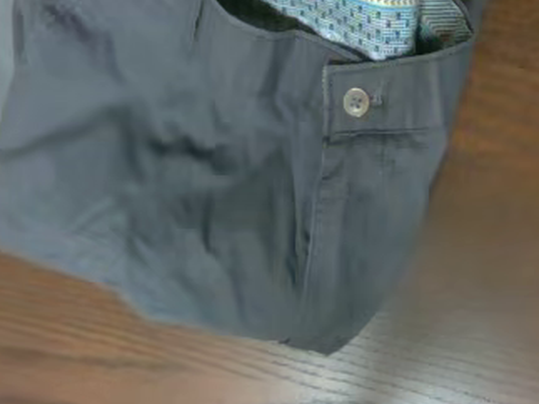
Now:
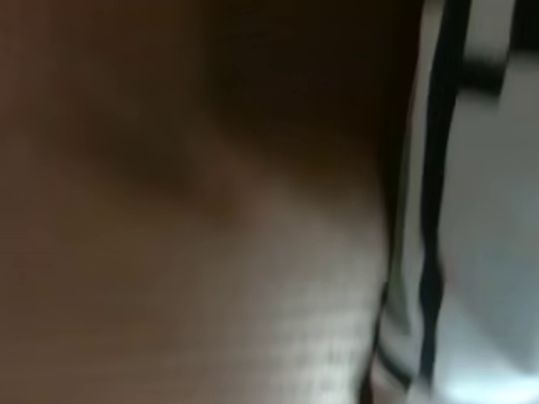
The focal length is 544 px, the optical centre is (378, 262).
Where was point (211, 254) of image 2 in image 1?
out of view
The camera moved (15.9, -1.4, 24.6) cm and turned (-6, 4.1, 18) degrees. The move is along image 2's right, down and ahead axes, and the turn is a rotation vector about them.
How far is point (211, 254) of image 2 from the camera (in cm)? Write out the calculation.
Match in image 1: out of view, so can't triangulate
Estimated depth ≈ 14.7 cm
